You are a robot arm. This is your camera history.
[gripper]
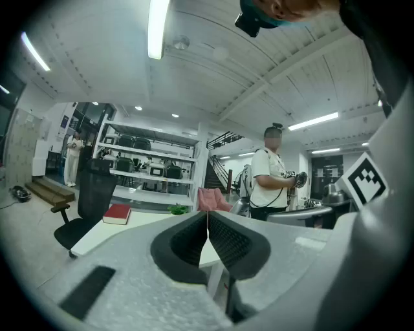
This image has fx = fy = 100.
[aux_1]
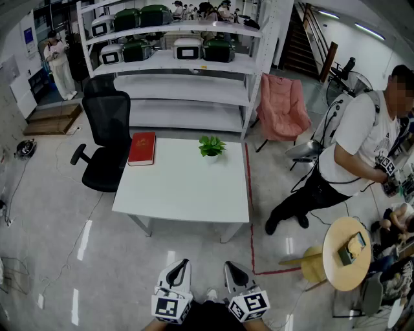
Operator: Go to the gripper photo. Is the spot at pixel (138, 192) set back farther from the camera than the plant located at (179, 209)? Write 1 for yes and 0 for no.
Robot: 1
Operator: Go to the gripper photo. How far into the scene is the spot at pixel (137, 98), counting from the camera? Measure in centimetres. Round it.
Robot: about 188 centimetres
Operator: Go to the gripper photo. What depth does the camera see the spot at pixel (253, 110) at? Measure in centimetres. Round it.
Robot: about 224 centimetres
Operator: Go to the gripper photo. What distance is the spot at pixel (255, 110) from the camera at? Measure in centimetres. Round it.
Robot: about 222 centimetres
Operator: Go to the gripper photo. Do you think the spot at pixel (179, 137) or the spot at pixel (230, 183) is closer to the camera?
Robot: the spot at pixel (179, 137)
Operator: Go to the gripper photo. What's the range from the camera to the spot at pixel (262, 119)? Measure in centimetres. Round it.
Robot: about 253 centimetres
